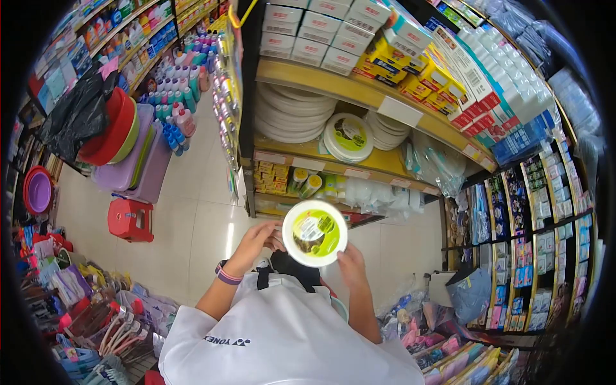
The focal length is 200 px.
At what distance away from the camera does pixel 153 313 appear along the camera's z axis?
82.1cm

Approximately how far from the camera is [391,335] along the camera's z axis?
118.0 centimetres

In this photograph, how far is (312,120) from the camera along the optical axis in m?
0.451

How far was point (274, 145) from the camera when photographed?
0.519 meters

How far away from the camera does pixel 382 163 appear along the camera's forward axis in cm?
62.3

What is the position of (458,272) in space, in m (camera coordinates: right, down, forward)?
(1.252, 0.645, 1.199)

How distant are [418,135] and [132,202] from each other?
5.524ft

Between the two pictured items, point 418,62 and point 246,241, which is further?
point 246,241

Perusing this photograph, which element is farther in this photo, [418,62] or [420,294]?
[420,294]

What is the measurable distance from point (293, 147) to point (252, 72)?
0.288 metres

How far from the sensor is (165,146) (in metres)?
1.254

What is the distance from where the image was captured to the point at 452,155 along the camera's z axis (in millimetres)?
518

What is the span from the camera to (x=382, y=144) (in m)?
0.602

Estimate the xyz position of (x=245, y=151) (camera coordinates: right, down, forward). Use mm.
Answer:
(-173, -117, 507)

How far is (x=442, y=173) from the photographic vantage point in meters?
0.472

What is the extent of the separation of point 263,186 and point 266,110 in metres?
0.458

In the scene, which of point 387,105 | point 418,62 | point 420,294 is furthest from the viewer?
point 420,294

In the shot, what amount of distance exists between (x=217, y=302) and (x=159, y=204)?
139.5cm

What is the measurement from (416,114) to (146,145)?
4.787 ft

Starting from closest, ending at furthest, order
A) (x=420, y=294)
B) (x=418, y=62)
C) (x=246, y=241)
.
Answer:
(x=418, y=62) < (x=246, y=241) < (x=420, y=294)

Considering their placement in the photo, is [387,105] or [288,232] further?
[288,232]

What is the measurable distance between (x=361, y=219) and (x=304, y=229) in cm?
98.9

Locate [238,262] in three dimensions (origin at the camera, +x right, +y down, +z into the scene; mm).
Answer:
(-144, 138, 368)
